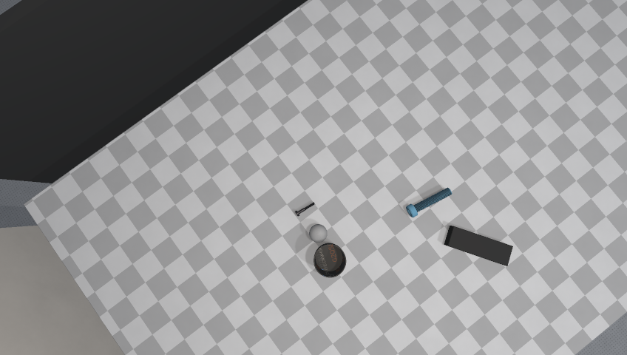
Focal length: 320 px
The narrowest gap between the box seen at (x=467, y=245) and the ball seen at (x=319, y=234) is 23 centimeters.
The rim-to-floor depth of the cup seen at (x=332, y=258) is 4 centimeters.
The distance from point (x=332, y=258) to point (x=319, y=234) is 6 centimeters.
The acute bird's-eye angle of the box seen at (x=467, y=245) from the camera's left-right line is 19 degrees.
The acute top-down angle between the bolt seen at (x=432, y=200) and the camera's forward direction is 65 degrees.
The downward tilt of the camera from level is 85 degrees.
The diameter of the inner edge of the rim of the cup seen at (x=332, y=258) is 6 centimeters.
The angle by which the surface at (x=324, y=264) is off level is 0 degrees.
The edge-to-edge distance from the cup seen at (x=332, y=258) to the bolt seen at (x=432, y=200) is 15 centimeters.
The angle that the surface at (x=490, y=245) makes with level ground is 0 degrees.
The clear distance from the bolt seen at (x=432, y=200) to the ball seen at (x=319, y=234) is 16 centimeters.
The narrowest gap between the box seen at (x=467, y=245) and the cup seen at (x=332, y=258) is 19 centimeters.
